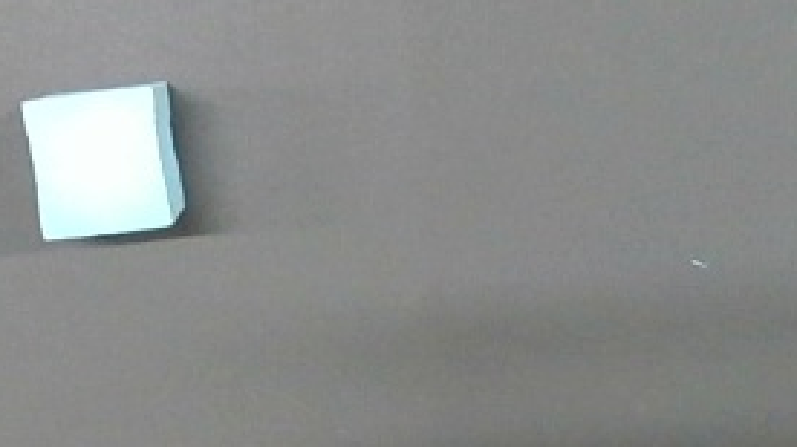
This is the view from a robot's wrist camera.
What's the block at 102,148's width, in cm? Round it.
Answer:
roughly 6 centimeters
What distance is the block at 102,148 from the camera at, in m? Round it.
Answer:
It's about 0.49 meters away.
